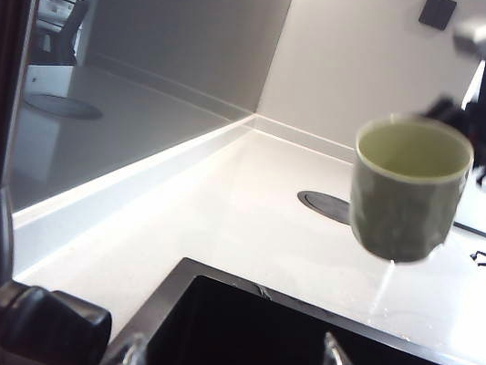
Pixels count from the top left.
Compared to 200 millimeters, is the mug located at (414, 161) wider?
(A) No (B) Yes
(A) No
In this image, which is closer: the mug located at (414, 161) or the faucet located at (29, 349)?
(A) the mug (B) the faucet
(B) the faucet
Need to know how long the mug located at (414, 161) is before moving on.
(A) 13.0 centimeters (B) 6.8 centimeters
(A) 13.0 centimeters
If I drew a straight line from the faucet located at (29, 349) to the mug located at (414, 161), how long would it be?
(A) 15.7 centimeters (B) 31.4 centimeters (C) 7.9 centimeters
(B) 31.4 centimeters
